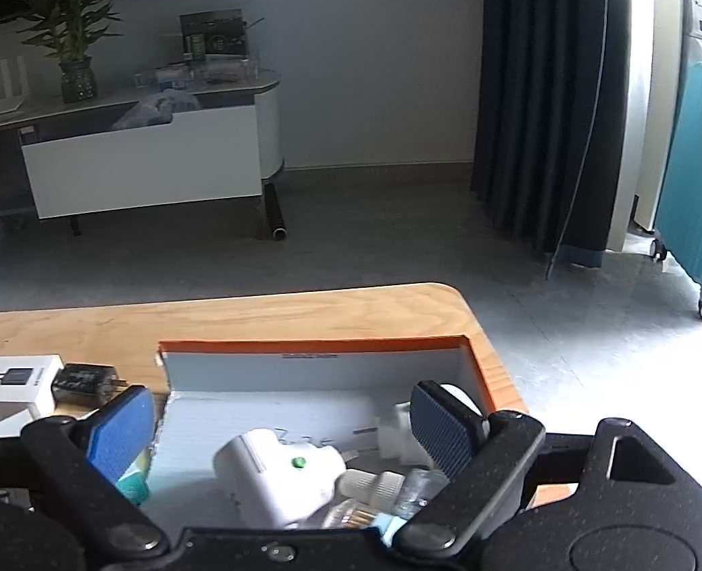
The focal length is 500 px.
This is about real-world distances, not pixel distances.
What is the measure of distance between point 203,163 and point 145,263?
330mm

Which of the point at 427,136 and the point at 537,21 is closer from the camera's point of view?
the point at 537,21

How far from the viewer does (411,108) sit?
151.0cm

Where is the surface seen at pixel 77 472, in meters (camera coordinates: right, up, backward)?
(-0.041, -0.030, -0.066)

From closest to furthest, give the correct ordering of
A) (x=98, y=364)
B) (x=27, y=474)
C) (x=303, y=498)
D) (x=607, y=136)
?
(x=27, y=474) < (x=303, y=498) < (x=98, y=364) < (x=607, y=136)

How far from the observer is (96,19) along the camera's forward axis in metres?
1.046

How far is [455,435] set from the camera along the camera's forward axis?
0.101 meters

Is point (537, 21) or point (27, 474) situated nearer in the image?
point (27, 474)

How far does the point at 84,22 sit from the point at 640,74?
1399mm

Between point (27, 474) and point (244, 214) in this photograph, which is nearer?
point (27, 474)

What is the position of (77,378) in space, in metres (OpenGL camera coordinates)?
(-0.198, -0.070, -0.325)

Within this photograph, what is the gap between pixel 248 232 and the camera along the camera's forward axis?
1.360m

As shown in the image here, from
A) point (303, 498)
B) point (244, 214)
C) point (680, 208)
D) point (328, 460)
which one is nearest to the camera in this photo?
point (303, 498)

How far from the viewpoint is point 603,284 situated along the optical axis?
1174mm

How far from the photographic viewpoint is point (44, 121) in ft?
3.373

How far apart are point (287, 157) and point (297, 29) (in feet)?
1.350

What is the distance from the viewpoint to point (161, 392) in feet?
1.137

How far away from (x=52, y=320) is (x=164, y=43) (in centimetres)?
114.3

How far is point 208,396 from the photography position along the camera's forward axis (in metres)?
0.343

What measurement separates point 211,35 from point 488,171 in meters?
0.894

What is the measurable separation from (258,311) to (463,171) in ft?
4.440

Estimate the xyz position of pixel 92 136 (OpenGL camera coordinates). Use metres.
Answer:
(-0.569, 0.333, -0.982)

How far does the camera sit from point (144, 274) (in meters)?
1.172
